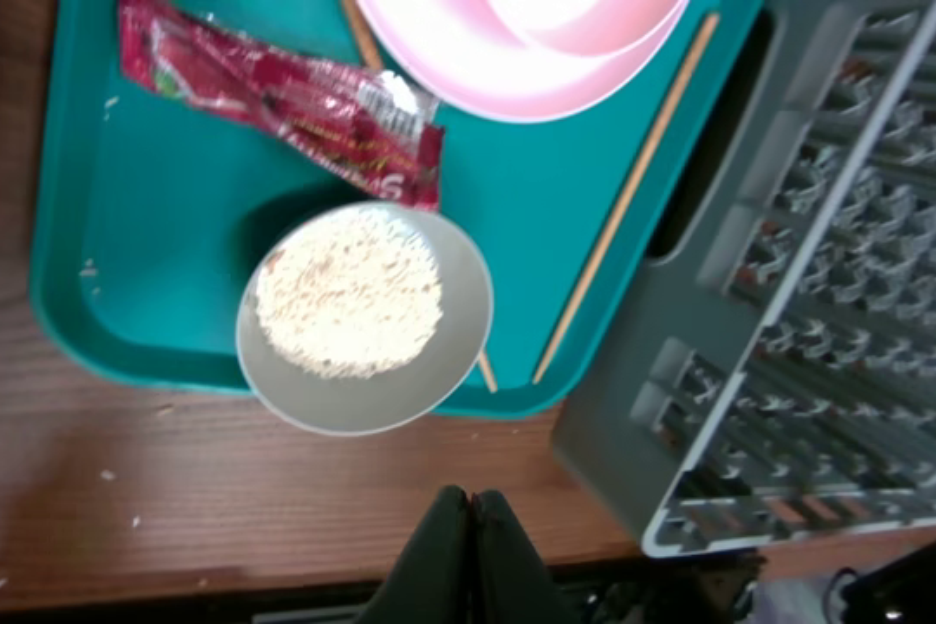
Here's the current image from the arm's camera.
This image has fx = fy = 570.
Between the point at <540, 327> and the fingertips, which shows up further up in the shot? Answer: the point at <540, 327>
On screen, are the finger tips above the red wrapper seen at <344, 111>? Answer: no
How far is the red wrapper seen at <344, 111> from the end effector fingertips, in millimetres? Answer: 197
